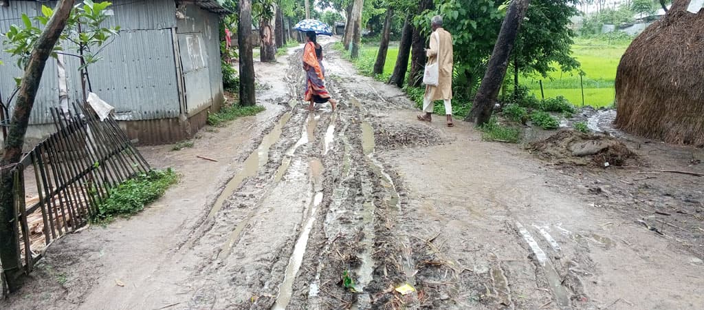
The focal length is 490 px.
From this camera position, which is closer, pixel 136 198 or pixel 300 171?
pixel 136 198

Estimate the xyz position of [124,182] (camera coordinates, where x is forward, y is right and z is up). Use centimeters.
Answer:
(597, -275, -34)

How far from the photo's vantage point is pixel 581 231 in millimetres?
4645

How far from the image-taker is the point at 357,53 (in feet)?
85.1

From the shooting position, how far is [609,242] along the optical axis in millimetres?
4387

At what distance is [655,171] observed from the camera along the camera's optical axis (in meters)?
6.50

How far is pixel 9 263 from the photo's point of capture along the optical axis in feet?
12.3

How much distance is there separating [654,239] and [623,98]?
6.42 m

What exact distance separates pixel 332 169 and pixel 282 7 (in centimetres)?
2514

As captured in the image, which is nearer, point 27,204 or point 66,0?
point 66,0

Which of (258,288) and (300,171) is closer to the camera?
(258,288)

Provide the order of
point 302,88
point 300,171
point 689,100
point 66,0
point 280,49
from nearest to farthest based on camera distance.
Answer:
point 66,0 → point 300,171 → point 689,100 → point 302,88 → point 280,49

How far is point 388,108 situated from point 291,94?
142 inches

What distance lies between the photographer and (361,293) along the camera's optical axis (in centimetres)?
366

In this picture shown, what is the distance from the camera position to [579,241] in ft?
14.5

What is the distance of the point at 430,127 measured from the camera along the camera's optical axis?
9312 mm

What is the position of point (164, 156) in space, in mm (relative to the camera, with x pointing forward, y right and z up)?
(7773, -2949, -27)

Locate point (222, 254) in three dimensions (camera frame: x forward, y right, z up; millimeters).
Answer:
(4336, -1138, -872)

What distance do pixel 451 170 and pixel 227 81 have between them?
9.25 m

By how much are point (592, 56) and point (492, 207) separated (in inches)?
909

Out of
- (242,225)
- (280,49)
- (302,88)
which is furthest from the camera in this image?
(280,49)

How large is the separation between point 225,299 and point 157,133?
5.69m

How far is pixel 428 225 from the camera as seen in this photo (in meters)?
4.79
